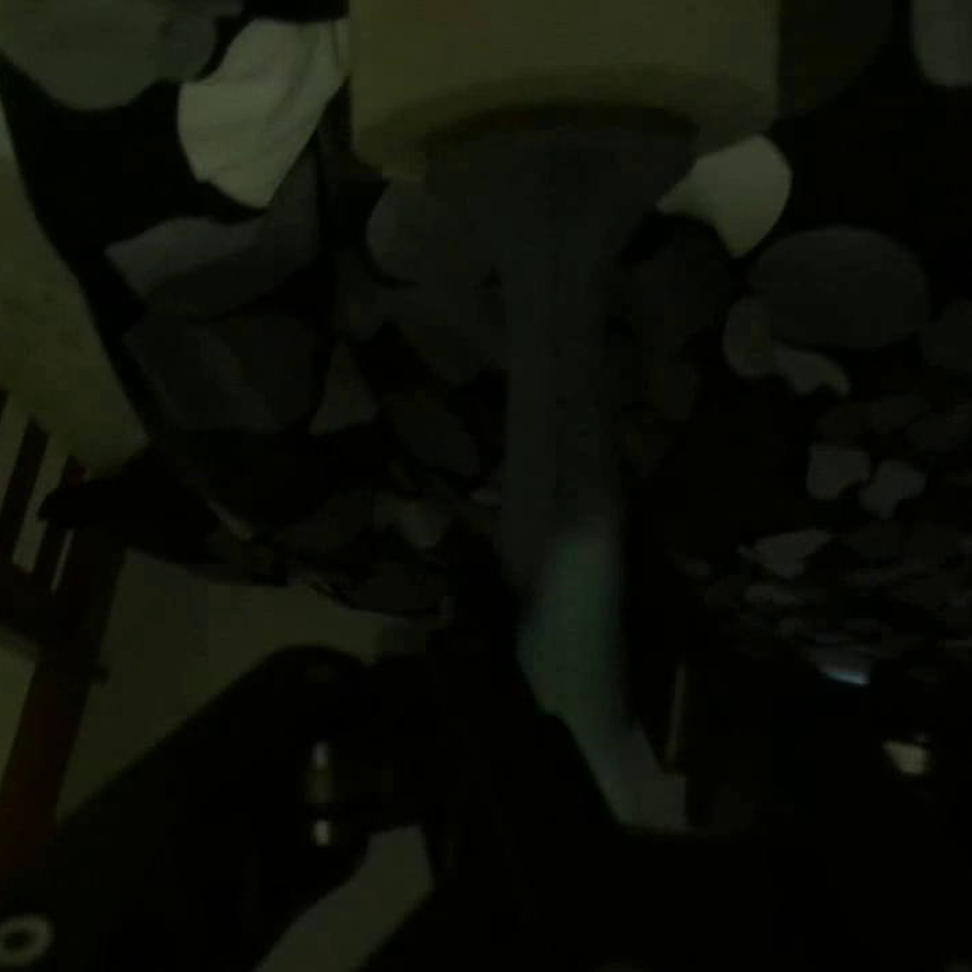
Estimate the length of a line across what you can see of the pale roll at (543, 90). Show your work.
Actual size ≈ 6.0 cm
Edge pixels: (351, 90), (781, 90)
Size in the image = 781 - 351 = 430 px
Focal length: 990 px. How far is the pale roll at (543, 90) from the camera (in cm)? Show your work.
Distance from the camera = focal length · actual size / size in the image = 990 · 6.0 / 430 = 13.8 cm
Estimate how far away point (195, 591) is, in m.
1.223
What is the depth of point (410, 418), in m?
0.638
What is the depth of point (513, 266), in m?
0.149
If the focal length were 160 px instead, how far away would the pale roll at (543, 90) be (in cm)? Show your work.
Distance from the camera = focal length · actual size / size in the image = 160 · 6.0 / 430 = 2.2 cm
